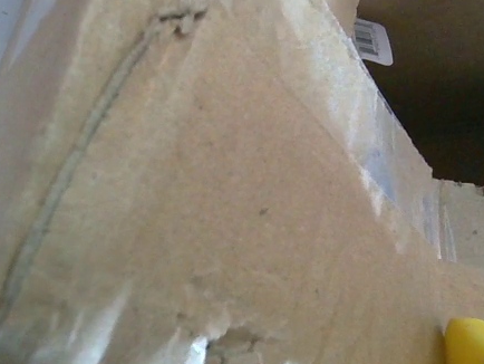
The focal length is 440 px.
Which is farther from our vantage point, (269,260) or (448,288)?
(448,288)

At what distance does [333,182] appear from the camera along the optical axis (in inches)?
2.94

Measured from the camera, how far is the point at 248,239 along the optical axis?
6.5cm

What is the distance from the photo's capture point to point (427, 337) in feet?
0.282

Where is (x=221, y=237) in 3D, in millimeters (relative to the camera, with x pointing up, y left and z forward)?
(-8, 3, 62)

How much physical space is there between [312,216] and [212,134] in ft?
0.073

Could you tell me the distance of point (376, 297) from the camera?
0.078 m

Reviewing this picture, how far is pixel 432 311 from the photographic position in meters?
0.088

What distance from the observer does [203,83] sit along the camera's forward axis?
6.0cm

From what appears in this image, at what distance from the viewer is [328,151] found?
0.075 m

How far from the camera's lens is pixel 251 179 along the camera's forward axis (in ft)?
0.215

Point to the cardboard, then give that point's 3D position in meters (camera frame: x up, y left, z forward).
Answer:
(235, 251), at (-0.010, 0.001, 0.063)

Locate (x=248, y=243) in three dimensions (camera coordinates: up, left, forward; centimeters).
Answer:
(-0.9, -0.1, 6.5)

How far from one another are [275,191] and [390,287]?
0.106ft

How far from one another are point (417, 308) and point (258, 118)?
0.051m

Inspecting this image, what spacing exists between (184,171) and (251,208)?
1.2 cm

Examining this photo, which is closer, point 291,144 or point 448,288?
point 291,144
